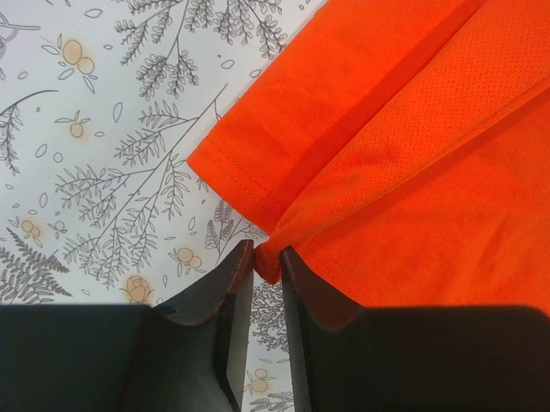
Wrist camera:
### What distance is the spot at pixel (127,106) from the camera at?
18.8 cm.

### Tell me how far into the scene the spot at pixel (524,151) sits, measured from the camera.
16.7 cm.

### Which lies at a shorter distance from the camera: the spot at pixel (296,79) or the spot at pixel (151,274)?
The spot at pixel (296,79).

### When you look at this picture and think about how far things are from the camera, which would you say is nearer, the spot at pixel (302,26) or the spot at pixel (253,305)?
The spot at pixel (302,26).

